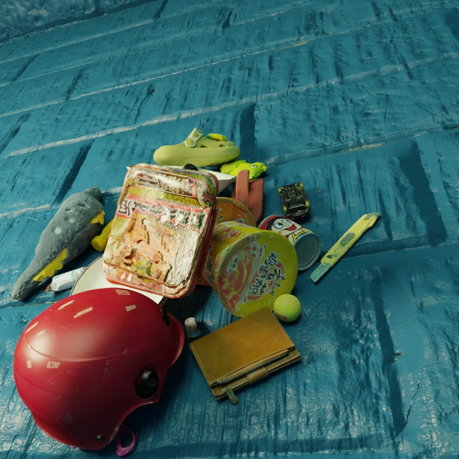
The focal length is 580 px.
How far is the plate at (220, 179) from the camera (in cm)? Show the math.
Opposite edges: (128, 166), (228, 186)
Physical span across the line of sight ≈ 20.7 cm
Apparent span = √((228 − 128)² + (186 − 166)²) = 102 px
Distance = focal length × physical span ÷ apparent span = 580 × 20.7 ÷ 102 = 117.7 cm
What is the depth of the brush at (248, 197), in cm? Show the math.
Opposite edges: (242, 170), (258, 220)
Physical span across the line of sight ≈ 9.8 cm
Apparent span = √((258 − 242)² + (220 − 170)²) = 52 px
Distance = focal length × physical span ÷ apparent span = 580 × 9.8 ÷ 52 = 109.3 cm
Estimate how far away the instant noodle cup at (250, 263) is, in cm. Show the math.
Opposite edges: (239, 222), (239, 317)
Physical span across the line of sight ≈ 14.7 cm
Apparent span = 317 − 222 = 95 px
Distance = focal length × physical span ÷ apparent span = 580 × 14.7 ÷ 95 = 89.7 cm
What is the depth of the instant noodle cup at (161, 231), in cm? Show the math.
Opposite edges: (178, 168), (143, 291)
Physical span across the line of sight ≈ 18.8 cm
Apparent span = √((178 − 143)² + (291 − 168)²) = 128 px
Distance = focal length × physical span ÷ apparent span = 580 × 18.8 ÷ 128 = 85.2 cm
